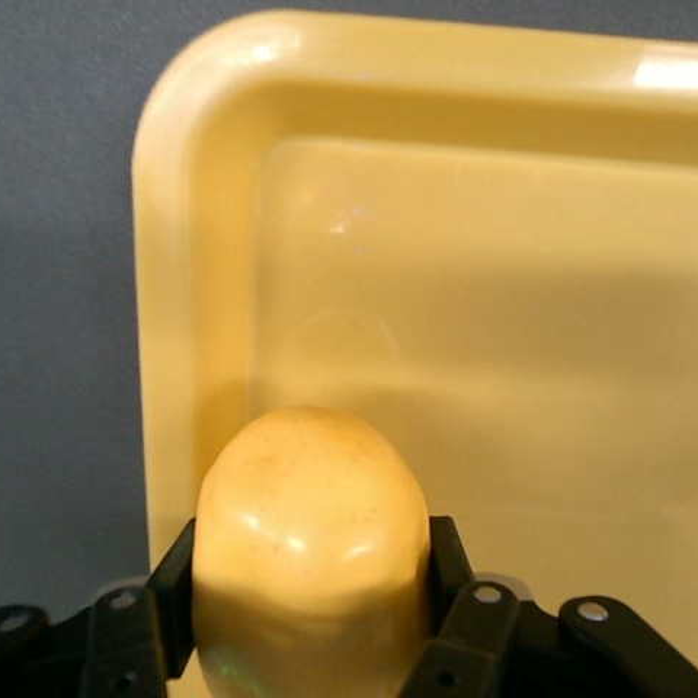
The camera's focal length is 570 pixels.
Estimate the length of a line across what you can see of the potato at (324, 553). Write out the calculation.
Real size ≈ 5.4 cm
Endpoints: (194, 553), (429, 553)
Apparent size = 429 - 194 = 235 px
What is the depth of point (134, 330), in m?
0.18
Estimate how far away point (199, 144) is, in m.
0.14
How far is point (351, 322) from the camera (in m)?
0.17
